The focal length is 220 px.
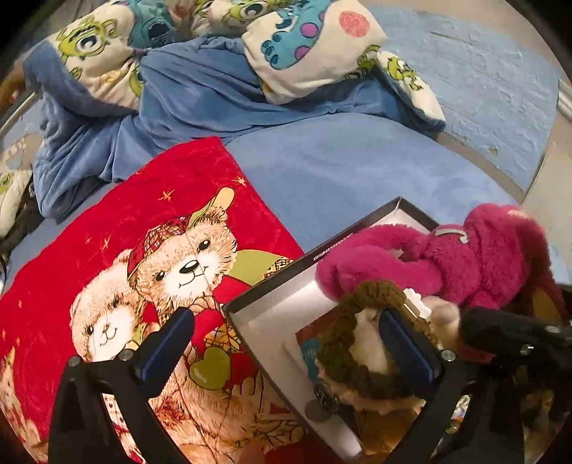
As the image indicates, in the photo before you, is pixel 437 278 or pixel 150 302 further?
pixel 150 302

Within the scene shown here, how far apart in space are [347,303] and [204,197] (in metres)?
0.240

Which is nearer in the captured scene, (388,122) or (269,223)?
(269,223)

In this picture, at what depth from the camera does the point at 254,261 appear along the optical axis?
0.214 meters

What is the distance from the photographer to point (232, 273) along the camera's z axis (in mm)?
208

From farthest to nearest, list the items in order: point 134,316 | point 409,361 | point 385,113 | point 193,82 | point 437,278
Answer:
1. point 385,113
2. point 193,82
3. point 134,316
4. point 437,278
5. point 409,361

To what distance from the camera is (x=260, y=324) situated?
171mm

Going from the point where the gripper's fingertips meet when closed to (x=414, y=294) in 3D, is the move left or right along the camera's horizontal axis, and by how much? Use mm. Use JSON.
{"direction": "right", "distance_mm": 77}

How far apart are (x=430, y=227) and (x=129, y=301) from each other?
347mm

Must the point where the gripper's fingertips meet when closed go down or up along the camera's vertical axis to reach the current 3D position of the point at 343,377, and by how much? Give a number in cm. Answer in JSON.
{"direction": "down", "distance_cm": 3.7}

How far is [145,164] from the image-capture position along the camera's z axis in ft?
1.280

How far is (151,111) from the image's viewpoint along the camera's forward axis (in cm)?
38.9

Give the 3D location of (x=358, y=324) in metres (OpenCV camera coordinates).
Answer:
(0.040, 0.046, 0.112)

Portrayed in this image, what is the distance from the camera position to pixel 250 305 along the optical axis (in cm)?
16.1

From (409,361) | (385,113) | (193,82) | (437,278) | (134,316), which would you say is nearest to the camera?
(409,361)

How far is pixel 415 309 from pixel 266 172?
0.290 metres

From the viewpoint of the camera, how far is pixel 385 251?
14.3 cm

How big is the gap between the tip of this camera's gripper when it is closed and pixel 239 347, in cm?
7.4

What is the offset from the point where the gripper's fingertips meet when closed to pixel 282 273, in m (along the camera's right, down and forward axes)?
(-0.003, -0.012, 0.035)

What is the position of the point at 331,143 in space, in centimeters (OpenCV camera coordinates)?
(8.9, -19.5, 39.3)

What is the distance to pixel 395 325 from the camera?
0.087 meters

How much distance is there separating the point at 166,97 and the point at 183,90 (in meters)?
0.045

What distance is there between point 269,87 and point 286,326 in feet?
1.769

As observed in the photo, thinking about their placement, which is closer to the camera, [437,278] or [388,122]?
[437,278]

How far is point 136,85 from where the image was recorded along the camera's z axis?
0.349 meters

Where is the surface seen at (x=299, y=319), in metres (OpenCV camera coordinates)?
(0.011, 0.063, 0.173)

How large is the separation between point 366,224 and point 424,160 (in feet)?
0.940
